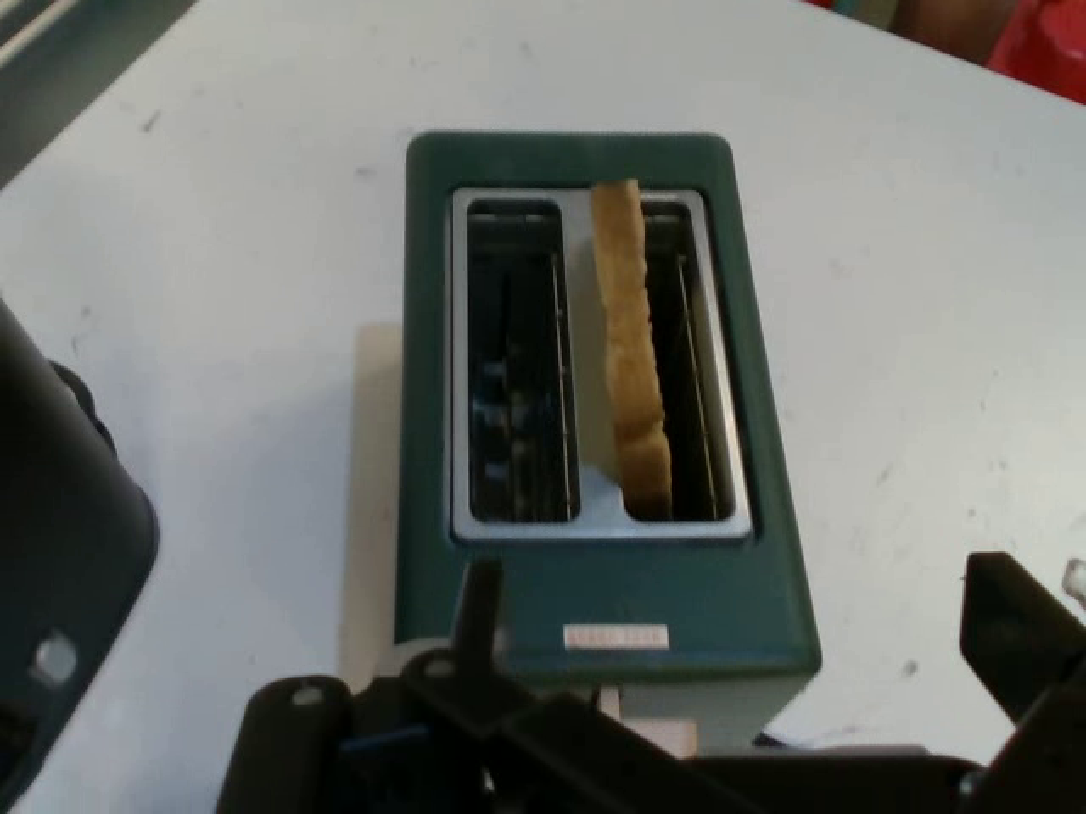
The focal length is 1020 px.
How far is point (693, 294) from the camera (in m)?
0.374
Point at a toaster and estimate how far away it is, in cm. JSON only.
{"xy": [603, 630], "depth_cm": 29.8}
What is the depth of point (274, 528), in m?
0.479
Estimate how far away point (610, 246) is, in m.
0.307
